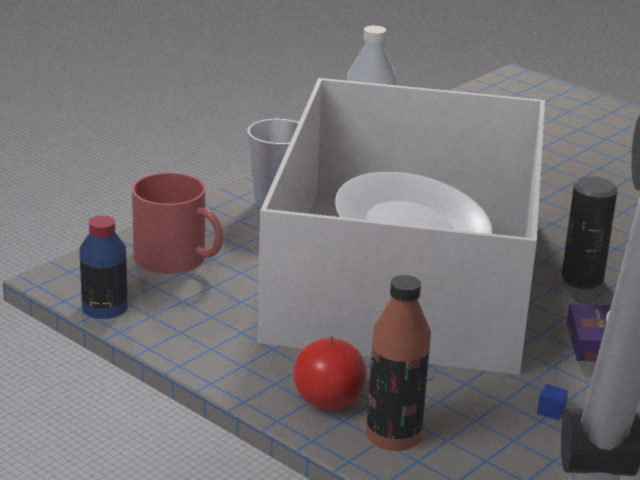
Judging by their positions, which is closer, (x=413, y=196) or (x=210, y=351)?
(x=210, y=351)

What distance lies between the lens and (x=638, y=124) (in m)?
1.028

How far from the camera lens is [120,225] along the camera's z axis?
330.7cm

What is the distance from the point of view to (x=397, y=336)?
1.424 m

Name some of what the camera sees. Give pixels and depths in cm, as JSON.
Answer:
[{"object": "can", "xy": [589, 232], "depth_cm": 175.5}, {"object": "block", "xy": [552, 402], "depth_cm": 153.9}]

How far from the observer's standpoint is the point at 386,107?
192.4 cm

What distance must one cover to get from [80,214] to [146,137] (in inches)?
18.02

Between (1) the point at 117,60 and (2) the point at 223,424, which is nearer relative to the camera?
(2) the point at 223,424

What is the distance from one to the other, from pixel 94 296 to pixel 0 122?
222.2 cm

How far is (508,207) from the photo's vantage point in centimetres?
196.3

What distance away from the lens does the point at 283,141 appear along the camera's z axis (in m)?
1.958

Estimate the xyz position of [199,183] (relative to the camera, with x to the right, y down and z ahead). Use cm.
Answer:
(-15.0, -7.0, 180.3)

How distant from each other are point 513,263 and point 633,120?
0.804 metres

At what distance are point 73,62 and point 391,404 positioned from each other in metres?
2.917

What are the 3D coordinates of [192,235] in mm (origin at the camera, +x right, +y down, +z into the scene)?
(-157, -6, 1778)

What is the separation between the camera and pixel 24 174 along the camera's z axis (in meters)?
3.521

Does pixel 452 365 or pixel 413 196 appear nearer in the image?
pixel 452 365

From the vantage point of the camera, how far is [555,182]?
2.066 meters
